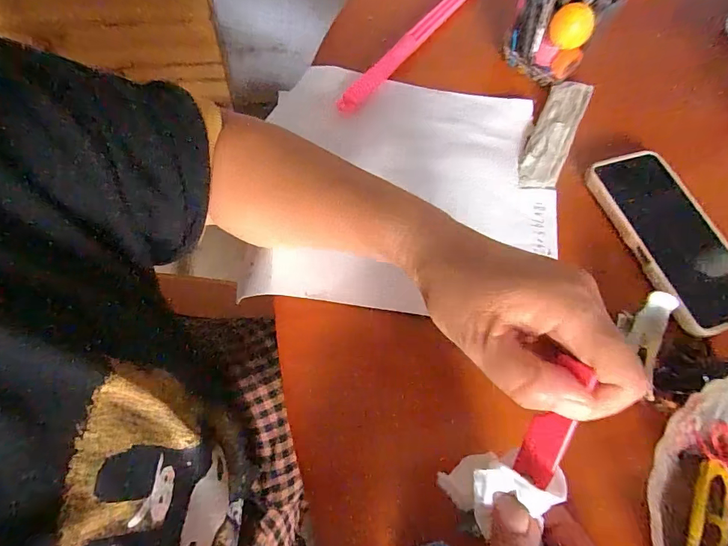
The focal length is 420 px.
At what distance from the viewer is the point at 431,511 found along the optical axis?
28.5cm

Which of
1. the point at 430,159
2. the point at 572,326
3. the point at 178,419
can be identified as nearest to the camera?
the point at 572,326

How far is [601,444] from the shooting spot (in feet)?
0.989

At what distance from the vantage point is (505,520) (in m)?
0.195

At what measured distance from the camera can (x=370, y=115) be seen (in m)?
0.408

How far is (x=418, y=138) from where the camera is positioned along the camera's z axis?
0.406 metres

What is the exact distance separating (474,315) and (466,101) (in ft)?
1.019

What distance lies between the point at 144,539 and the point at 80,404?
0.095 m

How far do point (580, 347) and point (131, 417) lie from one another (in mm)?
251

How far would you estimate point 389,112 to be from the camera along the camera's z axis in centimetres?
40.9

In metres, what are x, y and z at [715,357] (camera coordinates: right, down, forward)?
(0.275, 0.066, 0.327)

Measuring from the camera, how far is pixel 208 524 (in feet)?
1.103

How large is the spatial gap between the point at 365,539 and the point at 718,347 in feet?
0.996

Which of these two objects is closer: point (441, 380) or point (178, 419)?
point (178, 419)

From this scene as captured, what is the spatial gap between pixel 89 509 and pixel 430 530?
0.661 ft

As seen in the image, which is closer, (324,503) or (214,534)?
(324,503)

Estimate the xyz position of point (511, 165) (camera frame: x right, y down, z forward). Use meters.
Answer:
(0.140, -0.102, 0.397)

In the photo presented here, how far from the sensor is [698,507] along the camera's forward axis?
0.278m

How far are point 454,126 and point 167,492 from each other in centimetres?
39.0

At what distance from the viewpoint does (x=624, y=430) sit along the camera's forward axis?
298mm

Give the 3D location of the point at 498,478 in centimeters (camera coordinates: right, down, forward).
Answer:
(6.3, 9.7, 19.7)

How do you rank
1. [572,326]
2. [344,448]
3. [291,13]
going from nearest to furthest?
[572,326] < [344,448] < [291,13]
